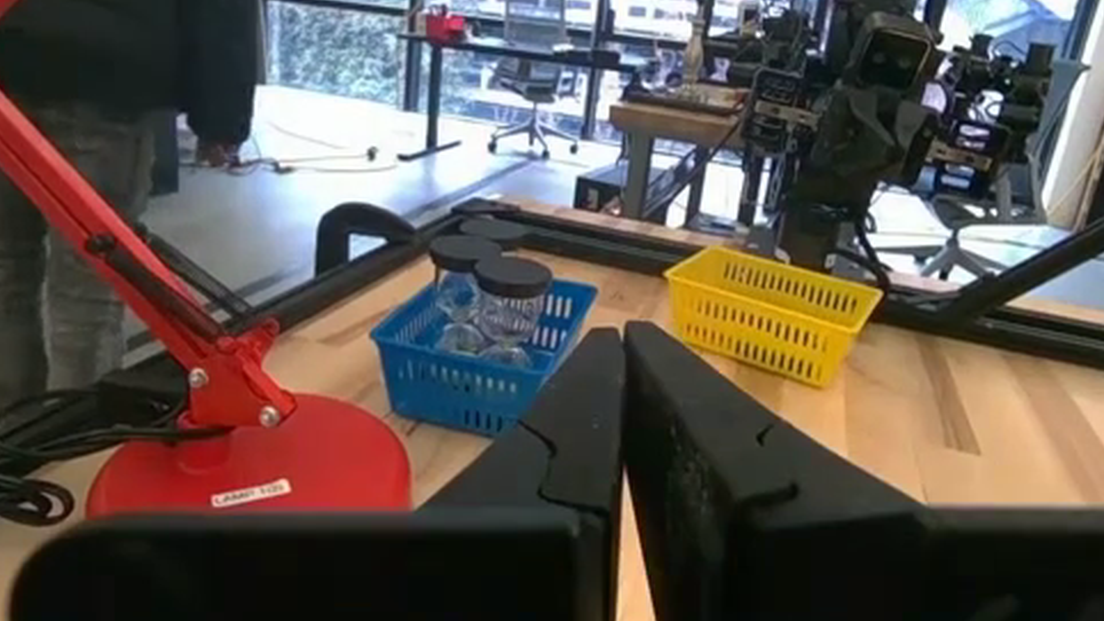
* **the yellow tray at (775, 317) depth (from camera):** 55.8 centimetres
* **true width of the yellow tray at (775, 317):** 14.0 centimetres
